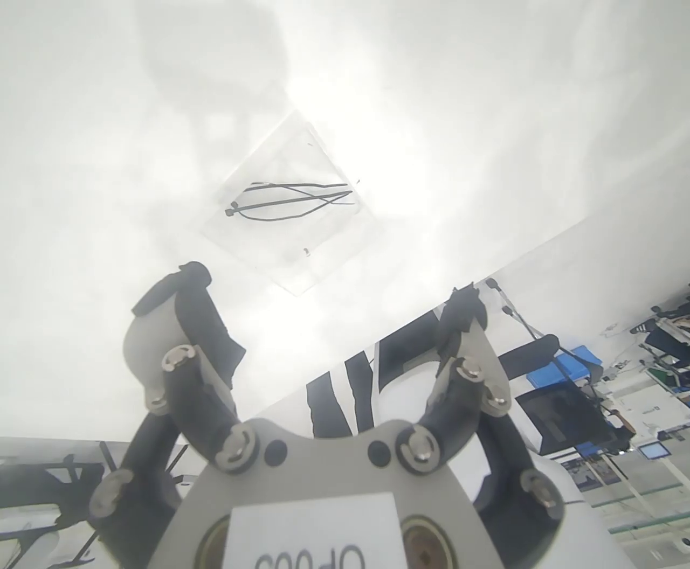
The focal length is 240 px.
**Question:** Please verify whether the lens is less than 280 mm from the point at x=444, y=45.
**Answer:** yes

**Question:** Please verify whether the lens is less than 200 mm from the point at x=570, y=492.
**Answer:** no

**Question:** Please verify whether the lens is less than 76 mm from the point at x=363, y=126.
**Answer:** no

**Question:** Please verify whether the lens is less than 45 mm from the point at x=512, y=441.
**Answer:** no

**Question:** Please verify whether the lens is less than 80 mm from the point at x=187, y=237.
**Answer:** no

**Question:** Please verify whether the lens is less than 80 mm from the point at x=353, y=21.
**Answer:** no

